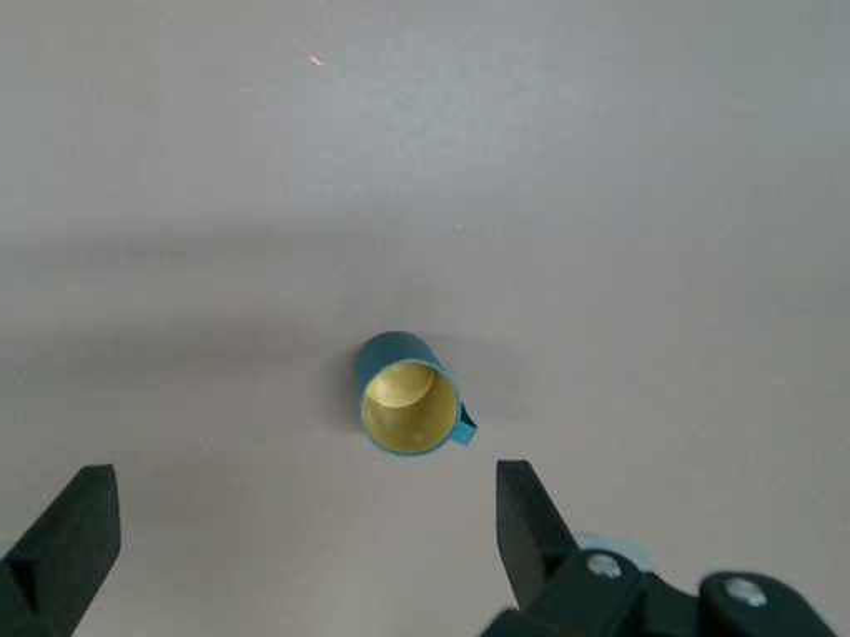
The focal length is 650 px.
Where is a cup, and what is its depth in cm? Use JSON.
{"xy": [415, 411], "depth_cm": 58.5}
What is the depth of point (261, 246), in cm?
58.5
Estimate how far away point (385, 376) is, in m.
0.60
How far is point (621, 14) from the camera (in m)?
0.57
